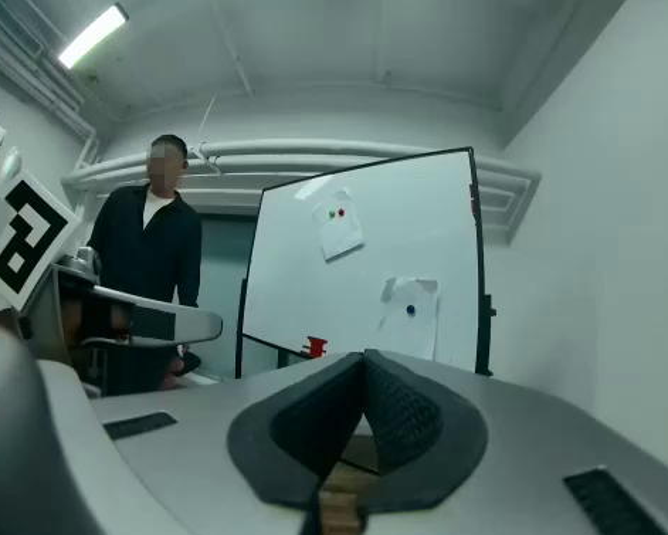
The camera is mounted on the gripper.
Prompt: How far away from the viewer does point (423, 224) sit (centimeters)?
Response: 73.9 cm

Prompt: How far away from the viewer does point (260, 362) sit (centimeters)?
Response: 199.0 cm

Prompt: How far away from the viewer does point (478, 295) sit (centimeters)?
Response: 60.5 cm

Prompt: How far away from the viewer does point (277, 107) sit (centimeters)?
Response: 190.1 cm

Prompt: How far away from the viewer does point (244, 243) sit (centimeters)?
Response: 219.6 cm

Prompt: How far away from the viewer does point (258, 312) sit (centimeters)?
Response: 116.2 cm

